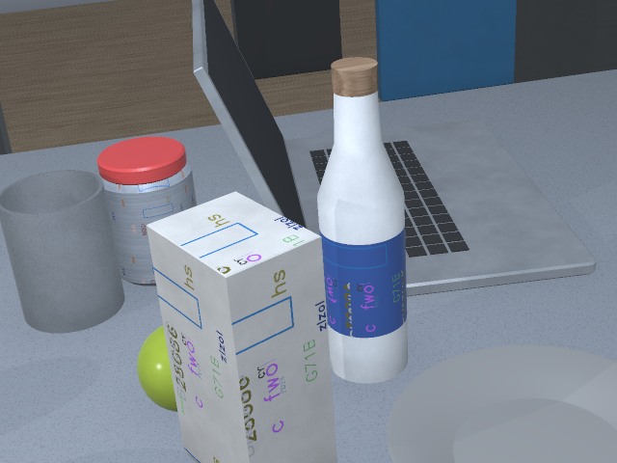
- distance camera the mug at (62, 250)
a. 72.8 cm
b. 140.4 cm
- a. 72.8 cm
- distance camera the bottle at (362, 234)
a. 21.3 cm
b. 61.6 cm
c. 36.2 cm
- b. 61.6 cm
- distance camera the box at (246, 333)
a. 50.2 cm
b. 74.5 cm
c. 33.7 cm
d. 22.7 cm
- a. 50.2 cm
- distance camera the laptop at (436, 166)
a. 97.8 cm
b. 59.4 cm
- a. 97.8 cm
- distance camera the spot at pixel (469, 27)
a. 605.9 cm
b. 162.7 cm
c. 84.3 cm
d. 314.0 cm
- d. 314.0 cm
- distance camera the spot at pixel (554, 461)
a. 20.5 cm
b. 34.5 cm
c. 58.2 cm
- c. 58.2 cm
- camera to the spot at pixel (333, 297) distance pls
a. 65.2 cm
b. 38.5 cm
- a. 65.2 cm
